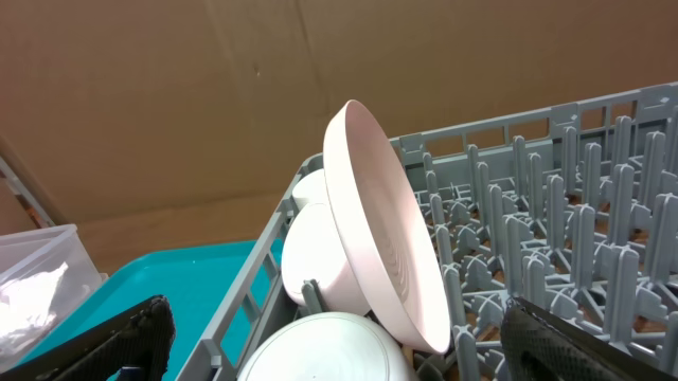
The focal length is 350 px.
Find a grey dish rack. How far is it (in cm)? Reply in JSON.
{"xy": [549, 210], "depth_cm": 31.9}
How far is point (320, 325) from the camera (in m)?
0.213
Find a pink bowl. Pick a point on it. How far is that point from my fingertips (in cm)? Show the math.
Where the fingertips would meet: pixel (335, 315), depth ≈ 9.5 cm
Pink bowl: pixel (379, 222), depth ≈ 27.8 cm
Ahead = object depth - fingertip depth = 27.8 - 9.5 = 18.3 cm
Right of the fingertips ≈ 3.5 cm
Down from the fingertips ≈ -0.8 cm
Distance = sqrt(ahead^2 + right^2 + down^2) = sqrt(18.3^2 + 3.5^2 + (-0.8)^2) = 18.6 cm
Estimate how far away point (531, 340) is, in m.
0.081
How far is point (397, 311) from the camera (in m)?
0.172
